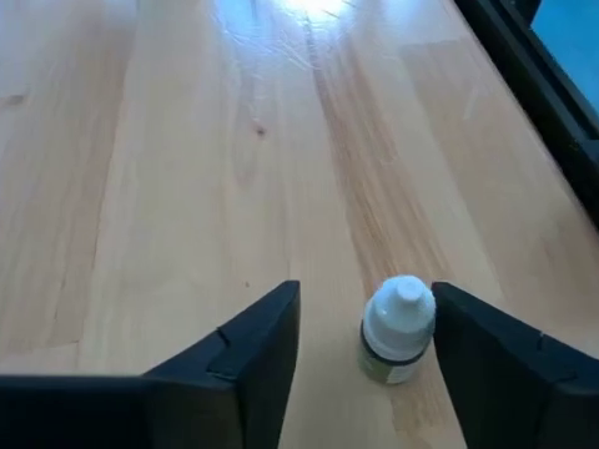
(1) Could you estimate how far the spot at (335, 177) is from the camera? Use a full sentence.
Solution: From the look of it, the spot at (335, 177) is 6.6 inches from the camera.
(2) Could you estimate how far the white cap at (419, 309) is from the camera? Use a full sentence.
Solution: From the look of it, the white cap at (419, 309) is 3.4 inches from the camera.
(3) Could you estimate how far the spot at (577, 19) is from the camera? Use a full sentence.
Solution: From the look of it, the spot at (577, 19) is 65.9 inches from the camera.
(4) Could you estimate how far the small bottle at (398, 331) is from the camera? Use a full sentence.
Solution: From the look of it, the small bottle at (398, 331) is 3.5 inches from the camera.
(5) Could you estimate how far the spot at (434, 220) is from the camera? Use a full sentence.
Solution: From the look of it, the spot at (434, 220) is 6.0 inches from the camera.
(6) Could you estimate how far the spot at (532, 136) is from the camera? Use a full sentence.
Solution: From the look of it, the spot at (532, 136) is 6.9 inches from the camera.
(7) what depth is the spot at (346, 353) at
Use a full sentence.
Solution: Looking through the camera, the spot at (346, 353) is about 5.0 inches away.
